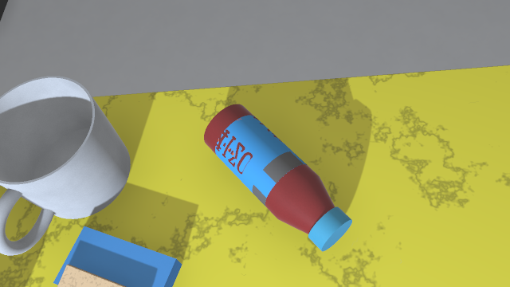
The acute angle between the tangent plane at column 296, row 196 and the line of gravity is 65 degrees.
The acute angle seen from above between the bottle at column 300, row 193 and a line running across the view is 49 degrees.
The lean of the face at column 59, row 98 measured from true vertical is 2 degrees.
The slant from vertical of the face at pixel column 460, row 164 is 90 degrees.
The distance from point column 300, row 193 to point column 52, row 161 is 22.1 cm.
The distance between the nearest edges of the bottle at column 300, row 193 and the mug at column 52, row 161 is 6.8 cm.
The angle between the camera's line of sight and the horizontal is 60 degrees.
